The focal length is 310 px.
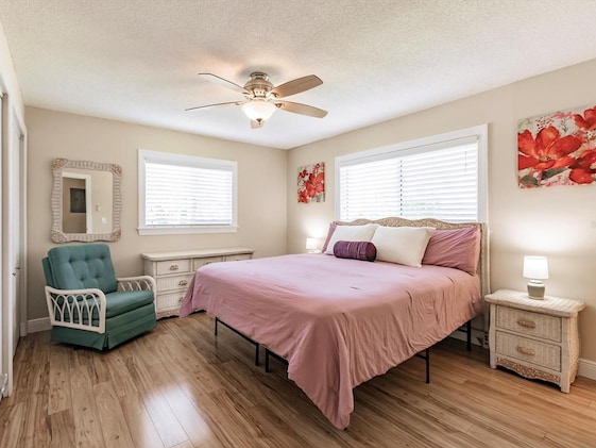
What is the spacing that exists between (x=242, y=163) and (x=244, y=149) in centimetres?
24

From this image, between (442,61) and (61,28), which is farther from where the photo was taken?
(442,61)

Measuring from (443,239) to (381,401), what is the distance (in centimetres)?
175

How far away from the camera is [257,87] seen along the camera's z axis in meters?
2.58

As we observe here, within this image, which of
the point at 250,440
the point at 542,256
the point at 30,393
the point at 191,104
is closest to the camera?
the point at 250,440

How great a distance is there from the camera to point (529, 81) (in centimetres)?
286

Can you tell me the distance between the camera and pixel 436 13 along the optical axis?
1.95 metres

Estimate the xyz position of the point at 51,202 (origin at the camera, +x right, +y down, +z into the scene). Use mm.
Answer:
(-2818, -241, 3439)

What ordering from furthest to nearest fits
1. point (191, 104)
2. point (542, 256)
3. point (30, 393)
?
point (191, 104) → point (542, 256) → point (30, 393)

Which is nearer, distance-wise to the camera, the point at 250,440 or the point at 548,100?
the point at 250,440

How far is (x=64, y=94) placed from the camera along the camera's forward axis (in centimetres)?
303

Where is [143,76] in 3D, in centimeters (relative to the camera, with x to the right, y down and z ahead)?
(-136, -130, 268)

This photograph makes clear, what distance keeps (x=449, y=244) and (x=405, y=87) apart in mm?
1597

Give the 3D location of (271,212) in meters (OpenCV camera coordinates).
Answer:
(-0.47, -0.20, 5.41)

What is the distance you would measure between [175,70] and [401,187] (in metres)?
2.77

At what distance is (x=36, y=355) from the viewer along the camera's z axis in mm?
2742

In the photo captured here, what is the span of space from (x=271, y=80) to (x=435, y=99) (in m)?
1.78

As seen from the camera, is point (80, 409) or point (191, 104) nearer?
point (80, 409)

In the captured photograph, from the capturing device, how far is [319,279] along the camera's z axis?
8.23 feet

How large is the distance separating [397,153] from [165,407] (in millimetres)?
3499

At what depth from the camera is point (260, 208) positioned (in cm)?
528

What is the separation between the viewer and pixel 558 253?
272cm

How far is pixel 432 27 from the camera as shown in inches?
82.2
